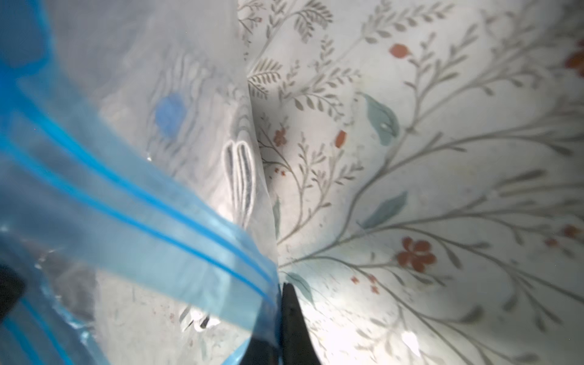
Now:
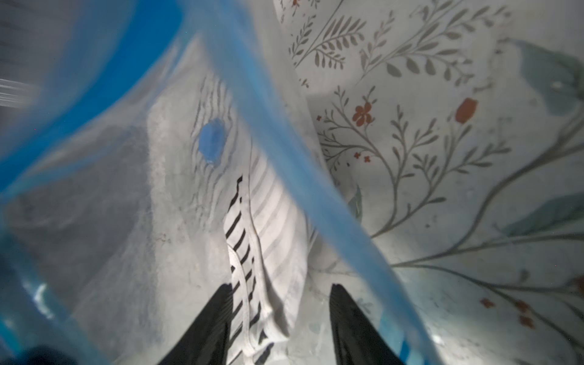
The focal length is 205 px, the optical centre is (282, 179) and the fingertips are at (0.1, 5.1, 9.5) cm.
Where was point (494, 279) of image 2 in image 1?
[358, 261]
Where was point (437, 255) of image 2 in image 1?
[327, 247]
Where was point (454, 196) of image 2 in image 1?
[336, 201]
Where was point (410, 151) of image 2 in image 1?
[309, 168]
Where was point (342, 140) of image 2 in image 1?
[266, 157]
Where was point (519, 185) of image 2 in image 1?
[368, 192]
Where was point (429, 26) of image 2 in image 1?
[319, 75]
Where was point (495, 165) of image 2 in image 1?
[356, 178]
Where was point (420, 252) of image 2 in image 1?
[317, 246]
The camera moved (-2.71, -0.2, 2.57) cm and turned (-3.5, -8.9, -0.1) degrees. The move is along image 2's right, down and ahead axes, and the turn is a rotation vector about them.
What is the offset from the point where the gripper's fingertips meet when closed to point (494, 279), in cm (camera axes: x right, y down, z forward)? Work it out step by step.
Match in image 1: (358, 261)
Lens distortion: small
Corrected for the turn = (358, 261) rotated by (3.5, 8.9, 0.1) degrees = (394, 252)
Disparity in x = 394 - 494 = -100 px
Pixels from centre = 394 - 282 = 112 px
Depth = (focal length * move right - pixels from centre * move ahead) / disparity = (205 * (-2.71) - 112 * 2.57) / (-100) = (-555.55 - 287.84) / (-100) = -843.39 / (-100) = 8.4 cm
Right of the camera: about 8.8 cm
Down from the camera: about 3.9 cm
From the fingertips = (right, down, depth) - fingertips = (8.8, 3.9, 8.4) - (0.1, 5.1, 9.5) = (8.7, -1.2, -1.1) cm
Between the fingers? no
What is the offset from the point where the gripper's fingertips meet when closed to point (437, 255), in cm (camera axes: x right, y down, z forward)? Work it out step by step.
Match in image 1: (327, 247)
Lens distortion: small
Corrected for the turn = (327, 247) rotated by (3.5, 8.9, 0.1) degrees = (361, 236)
Disparity in x = 361 - 437 = -76 px
Pixels from centre = 361 - 282 = 79 px
Depth = (focal length * move right - pixels from centre * move ahead) / disparity = (205 * (-2.71) - 79 * 2.57) / (-76) = (-555.55 - 203.03) / (-76) = -758.58 / (-76) = 10.0 cm
Right of the camera: about 7.6 cm
Down from the camera: about 3.5 cm
From the fingertips = (right, down, depth) - fingertips = (7.6, 3.5, 10.0) - (0.1, 5.1, 9.5) = (7.5, -1.6, 0.5) cm
Between the fingers? no
